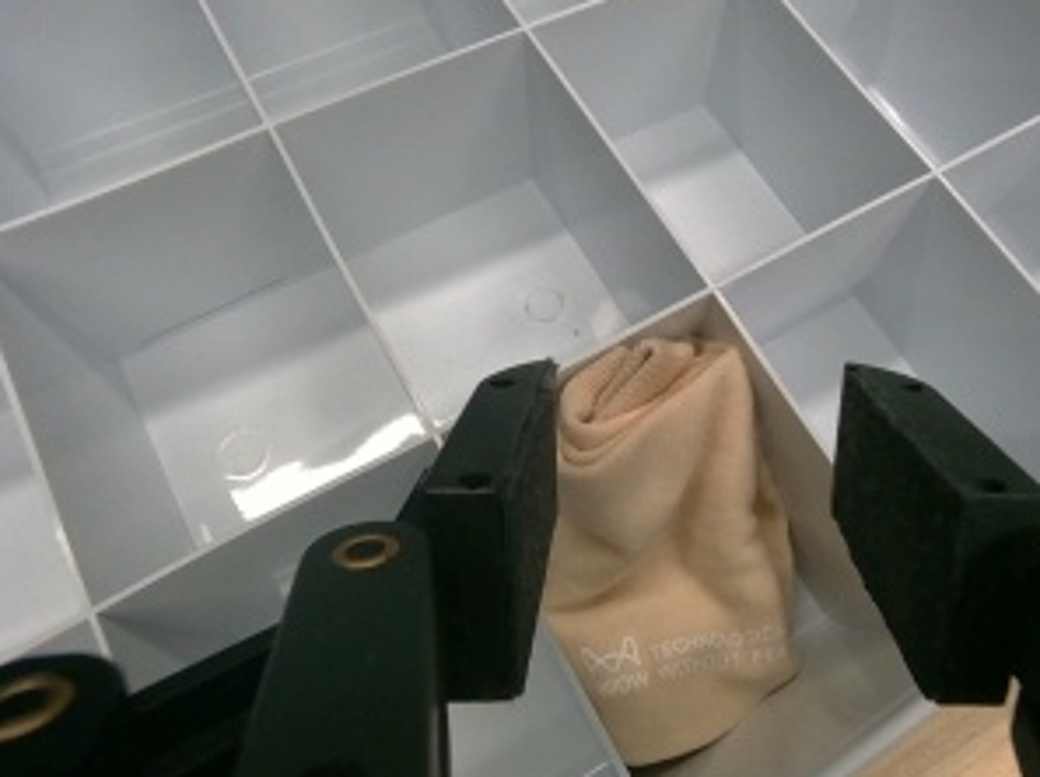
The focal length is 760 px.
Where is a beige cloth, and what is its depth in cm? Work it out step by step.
Pixel: (670, 558)
Endpoints: (607, 354), (713, 739)
Size in the image = √((713 - 607)² + (739 - 354)²) = 399 px
Actual size ≈ 8.1 cm
Distance = focal length × actual size / size in the image = 760 × 8.1 / 399 = 15.4 cm
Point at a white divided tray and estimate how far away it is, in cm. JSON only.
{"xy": [548, 127], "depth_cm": 19.2}
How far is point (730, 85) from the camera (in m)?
0.22
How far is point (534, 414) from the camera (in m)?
0.09
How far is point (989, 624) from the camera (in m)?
0.07
